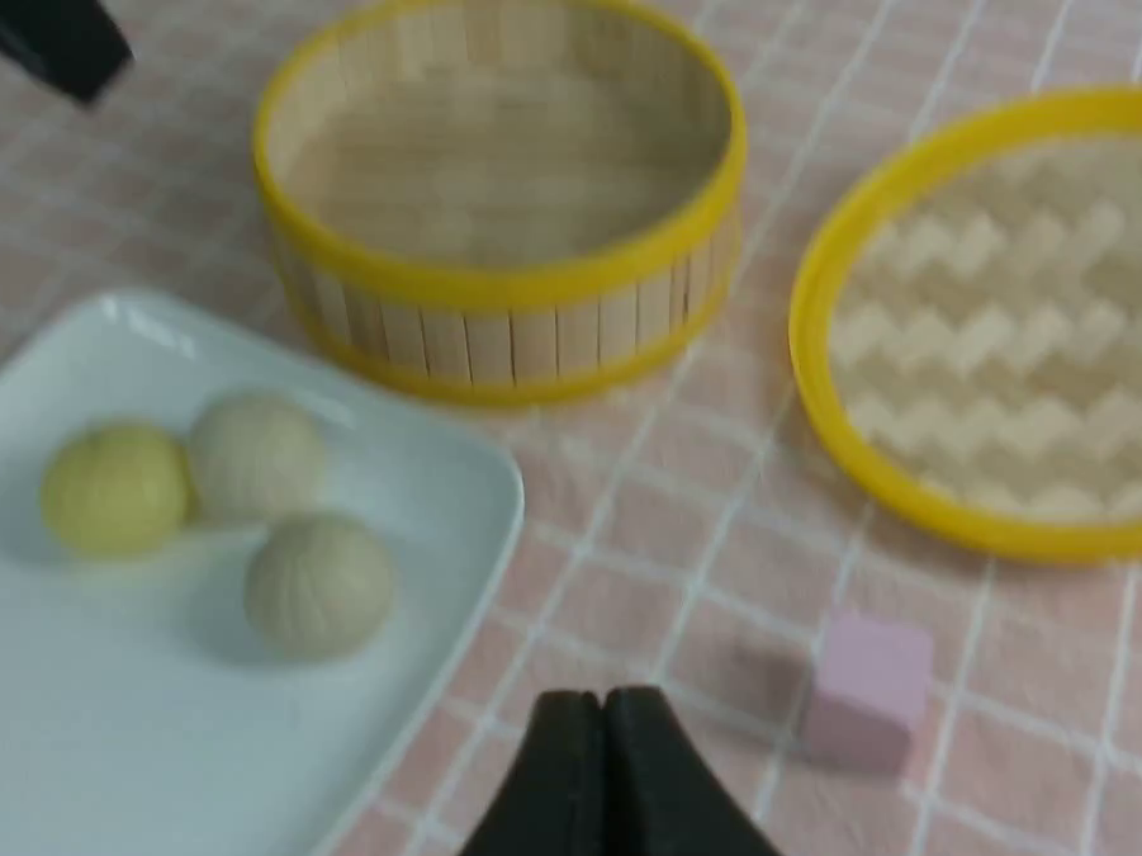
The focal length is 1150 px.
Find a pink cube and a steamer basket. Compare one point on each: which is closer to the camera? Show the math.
Pink cube: at (867, 695), depth ≈ 36.8 cm
Steamer basket: at (502, 143), depth ≈ 57.0 cm
Comparison: 36.8 < 57.0
Answer: pink cube
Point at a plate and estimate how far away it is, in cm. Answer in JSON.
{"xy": [23, 737], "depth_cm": 40.6}
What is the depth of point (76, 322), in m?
0.518
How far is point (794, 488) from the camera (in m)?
0.468
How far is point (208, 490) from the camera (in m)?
0.447
